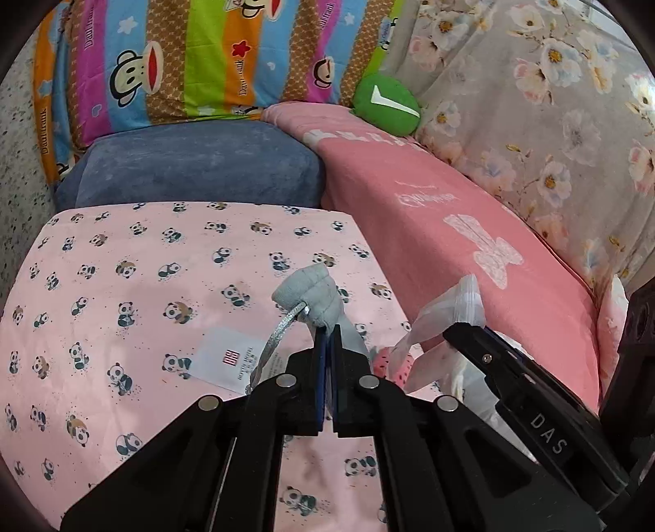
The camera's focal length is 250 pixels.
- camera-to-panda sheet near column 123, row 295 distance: 24.4 centimetres
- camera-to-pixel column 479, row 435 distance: 5.1 centimetres
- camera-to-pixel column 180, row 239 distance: 33.6 centimetres
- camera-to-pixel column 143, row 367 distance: 20.0 centimetres
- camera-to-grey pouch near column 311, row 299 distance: 12.1 centimetres
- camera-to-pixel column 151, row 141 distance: 53.9 centimetres
